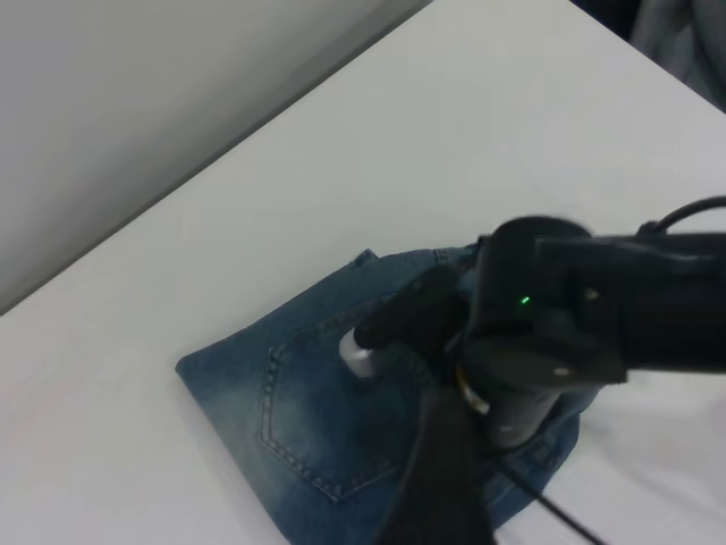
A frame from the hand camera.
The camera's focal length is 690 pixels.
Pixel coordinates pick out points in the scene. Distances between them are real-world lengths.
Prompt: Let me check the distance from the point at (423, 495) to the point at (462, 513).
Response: 6 millimeters

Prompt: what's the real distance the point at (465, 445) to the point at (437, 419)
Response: 9 millimeters

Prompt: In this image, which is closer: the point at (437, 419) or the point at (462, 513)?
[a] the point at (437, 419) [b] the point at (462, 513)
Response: [b] the point at (462, 513)

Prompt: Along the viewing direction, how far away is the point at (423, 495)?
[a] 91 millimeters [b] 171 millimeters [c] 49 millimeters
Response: [a] 91 millimeters

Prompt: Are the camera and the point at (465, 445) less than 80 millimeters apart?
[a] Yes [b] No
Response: [b] No

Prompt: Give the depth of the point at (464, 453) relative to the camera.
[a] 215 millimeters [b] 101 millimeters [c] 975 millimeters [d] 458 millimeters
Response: [b] 101 millimeters

